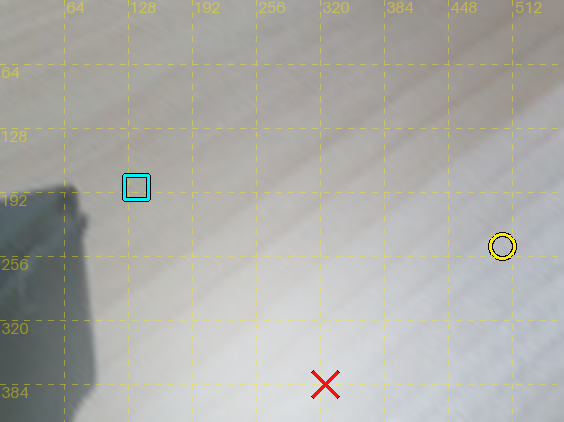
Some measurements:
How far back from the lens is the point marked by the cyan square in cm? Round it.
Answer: Around 19 centimeters.
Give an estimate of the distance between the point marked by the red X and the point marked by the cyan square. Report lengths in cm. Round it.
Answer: About 6 centimeters, straight-line.
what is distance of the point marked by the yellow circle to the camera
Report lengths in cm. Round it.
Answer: 17 centimeters, roughly.
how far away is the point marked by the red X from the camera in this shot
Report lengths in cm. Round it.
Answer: That's 16 centimeters.
